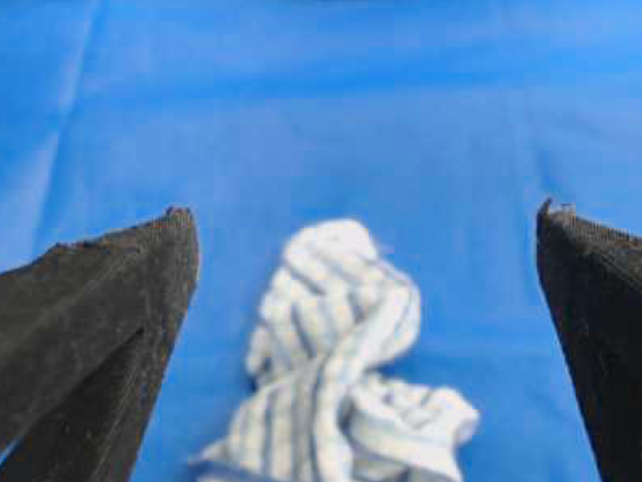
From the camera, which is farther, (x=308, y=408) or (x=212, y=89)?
(x=212, y=89)

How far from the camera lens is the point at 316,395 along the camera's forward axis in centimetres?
40.2

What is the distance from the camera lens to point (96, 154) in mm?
597

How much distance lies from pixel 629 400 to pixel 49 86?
56.3 centimetres

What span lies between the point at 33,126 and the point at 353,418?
31.3 cm

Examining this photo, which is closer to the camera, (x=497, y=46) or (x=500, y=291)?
(x=500, y=291)

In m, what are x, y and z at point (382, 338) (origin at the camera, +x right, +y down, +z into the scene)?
(0.025, 0.040, 0.424)

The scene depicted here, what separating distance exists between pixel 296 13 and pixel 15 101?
0.612 ft

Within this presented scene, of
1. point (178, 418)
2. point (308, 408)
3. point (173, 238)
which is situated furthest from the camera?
point (178, 418)

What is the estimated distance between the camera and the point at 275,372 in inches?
18.01

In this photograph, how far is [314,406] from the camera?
0.399m

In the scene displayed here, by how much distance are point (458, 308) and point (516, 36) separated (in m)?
0.215

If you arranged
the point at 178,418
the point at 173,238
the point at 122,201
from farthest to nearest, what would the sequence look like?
the point at 122,201, the point at 178,418, the point at 173,238

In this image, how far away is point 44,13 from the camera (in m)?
0.698

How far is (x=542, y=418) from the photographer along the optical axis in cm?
45.5

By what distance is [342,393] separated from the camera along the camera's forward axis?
0.401 metres

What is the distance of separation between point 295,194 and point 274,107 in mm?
75

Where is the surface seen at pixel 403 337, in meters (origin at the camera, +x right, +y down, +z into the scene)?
(0.036, 0.042, 0.452)

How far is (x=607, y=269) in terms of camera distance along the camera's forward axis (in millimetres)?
128

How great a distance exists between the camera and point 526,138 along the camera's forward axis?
1.872 ft

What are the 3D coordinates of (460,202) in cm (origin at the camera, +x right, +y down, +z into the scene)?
(7.4, -2.0, 54.4)

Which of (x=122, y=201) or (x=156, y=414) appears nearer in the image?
(x=156, y=414)

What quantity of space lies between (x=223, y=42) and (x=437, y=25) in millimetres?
137
